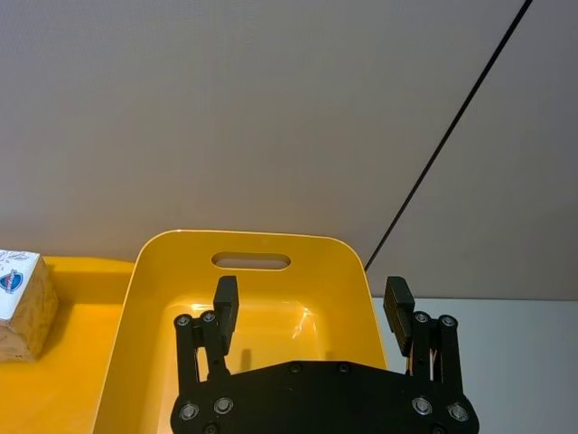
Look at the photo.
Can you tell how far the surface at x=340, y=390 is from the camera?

Looks like 11.2 centimetres.

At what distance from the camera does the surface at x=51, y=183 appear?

It's 27.5 centimetres away.

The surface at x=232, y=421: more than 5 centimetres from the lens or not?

Yes

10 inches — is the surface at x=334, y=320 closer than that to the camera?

No

